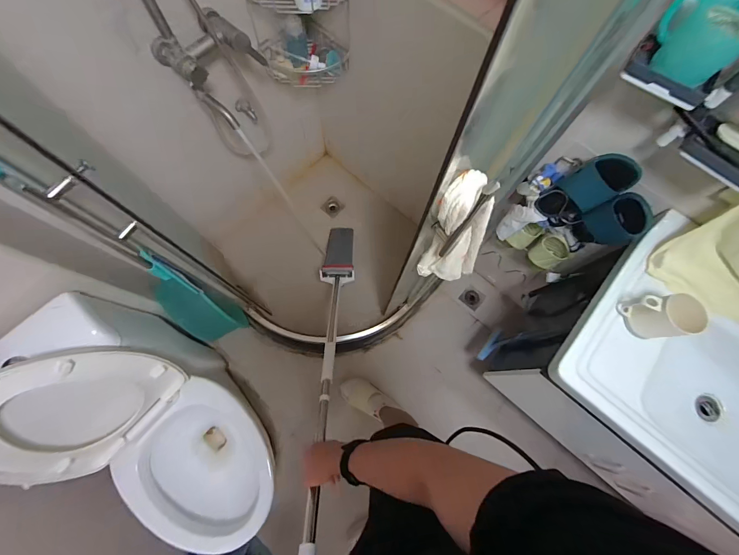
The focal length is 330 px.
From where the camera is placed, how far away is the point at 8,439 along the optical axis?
70.4 centimetres

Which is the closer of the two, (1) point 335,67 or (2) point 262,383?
(1) point 335,67

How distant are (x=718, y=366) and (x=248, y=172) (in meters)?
1.492

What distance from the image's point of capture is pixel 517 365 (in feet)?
3.806

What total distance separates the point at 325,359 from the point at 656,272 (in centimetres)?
82.2

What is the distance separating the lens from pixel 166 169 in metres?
1.138

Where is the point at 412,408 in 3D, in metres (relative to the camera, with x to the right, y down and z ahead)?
(0.183, 0.559, 1.390)

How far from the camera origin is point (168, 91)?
3.434 ft

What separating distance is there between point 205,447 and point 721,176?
1.543m

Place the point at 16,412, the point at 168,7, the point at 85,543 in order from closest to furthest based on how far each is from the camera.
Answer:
the point at 16,412, the point at 168,7, the point at 85,543

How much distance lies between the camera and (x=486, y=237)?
1.229 metres

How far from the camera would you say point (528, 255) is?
1.047m

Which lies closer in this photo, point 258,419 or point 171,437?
point 171,437

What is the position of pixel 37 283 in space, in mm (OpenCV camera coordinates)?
(-778, 15, 770)

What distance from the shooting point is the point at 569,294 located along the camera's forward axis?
109.7 cm

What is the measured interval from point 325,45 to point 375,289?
93.1 cm

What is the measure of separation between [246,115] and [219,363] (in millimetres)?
955

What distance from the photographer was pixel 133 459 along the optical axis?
0.967 metres

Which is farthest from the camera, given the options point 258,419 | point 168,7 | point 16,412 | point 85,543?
point 258,419

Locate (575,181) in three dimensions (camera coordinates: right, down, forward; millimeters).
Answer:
(504, -235, 791)

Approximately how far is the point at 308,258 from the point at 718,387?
1.330 meters

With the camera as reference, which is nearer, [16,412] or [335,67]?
[16,412]

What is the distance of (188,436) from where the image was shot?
44.71 inches
